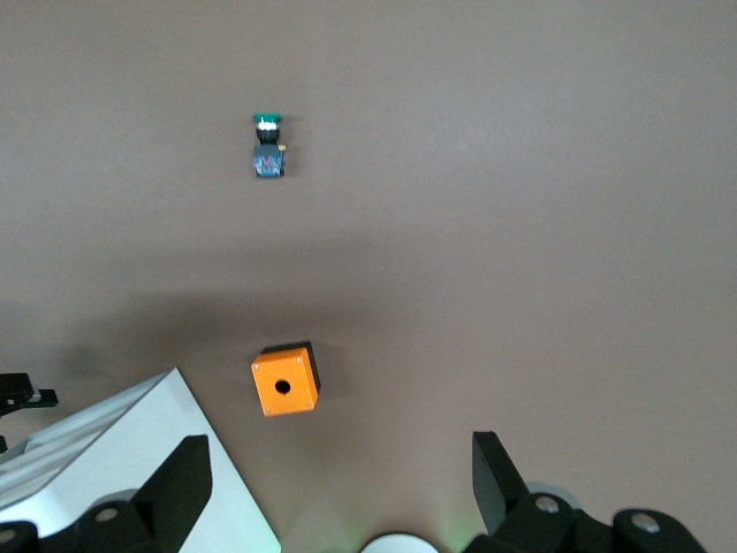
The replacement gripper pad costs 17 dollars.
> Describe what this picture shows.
A plain greyish-brown surface holds a small blue and green figure-like object, an orange and black box-shaped object and a white angular object, with black gripper parts along the bottom edge.
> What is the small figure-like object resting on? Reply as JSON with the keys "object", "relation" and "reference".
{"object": "small figure-like object", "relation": "on", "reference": "plain greyish-brown surface"}
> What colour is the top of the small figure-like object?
The top of the small figure-like object is green.
> From the camera, how far is the orange box at x=286, y=379? (Unit: inches)
23.6 in
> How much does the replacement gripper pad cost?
17 dollars
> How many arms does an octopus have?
Eight arms
> depth check: point x=210, y=66 beyond point x=135, y=335? Write 1 for yes and 0 for no.
0
> Quick one: point x=233, y=454 nearer the lens than point x=553, y=229? Write 1 for yes and 0 for no.
0
